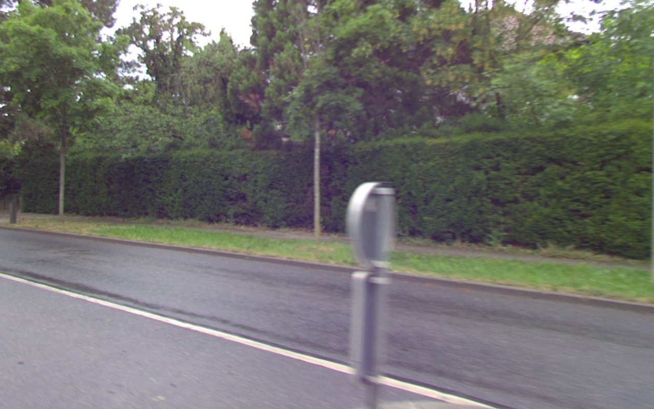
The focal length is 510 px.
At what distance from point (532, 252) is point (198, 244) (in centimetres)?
666

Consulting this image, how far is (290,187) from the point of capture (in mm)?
13488

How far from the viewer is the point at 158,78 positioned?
2529 centimetres

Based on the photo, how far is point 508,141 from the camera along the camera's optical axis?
10.3 meters

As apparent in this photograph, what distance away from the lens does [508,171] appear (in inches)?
405

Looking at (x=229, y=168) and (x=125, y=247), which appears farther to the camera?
(x=229, y=168)

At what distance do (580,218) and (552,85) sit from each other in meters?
2.53

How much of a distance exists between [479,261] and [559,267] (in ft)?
4.01

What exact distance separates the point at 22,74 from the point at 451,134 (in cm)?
1146

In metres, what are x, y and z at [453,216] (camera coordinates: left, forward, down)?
(-2.60, 10.87, 0.23)

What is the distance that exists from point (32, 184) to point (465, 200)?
18.5 meters

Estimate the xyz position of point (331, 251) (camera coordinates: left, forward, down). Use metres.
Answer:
(-0.06, 9.57, 0.84)

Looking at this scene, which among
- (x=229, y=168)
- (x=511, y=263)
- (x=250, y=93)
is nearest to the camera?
(x=511, y=263)

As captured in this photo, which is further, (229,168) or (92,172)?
(92,172)

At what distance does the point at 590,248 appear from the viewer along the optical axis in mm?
9648

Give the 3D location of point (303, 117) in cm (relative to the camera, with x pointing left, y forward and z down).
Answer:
(57, 1250, -208)

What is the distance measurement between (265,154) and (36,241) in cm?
652

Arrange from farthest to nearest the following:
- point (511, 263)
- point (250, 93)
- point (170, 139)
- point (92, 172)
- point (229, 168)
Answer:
point (92, 172)
point (170, 139)
point (229, 168)
point (250, 93)
point (511, 263)

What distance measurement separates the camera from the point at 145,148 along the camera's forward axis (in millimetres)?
18124

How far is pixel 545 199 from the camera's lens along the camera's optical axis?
9960mm

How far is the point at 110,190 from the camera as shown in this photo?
18144mm

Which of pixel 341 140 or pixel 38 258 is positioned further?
pixel 341 140

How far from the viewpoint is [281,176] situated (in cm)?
1355
